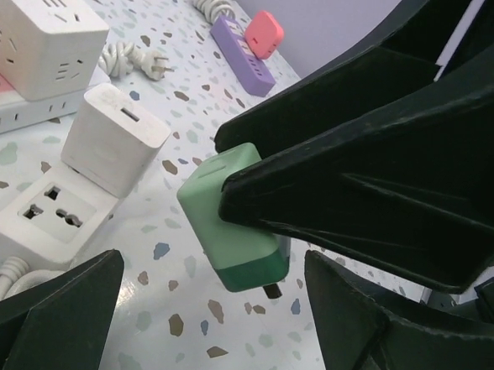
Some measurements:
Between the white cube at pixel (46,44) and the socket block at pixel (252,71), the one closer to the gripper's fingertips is the white cube.
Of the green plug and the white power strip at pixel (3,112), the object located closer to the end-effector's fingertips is the green plug.
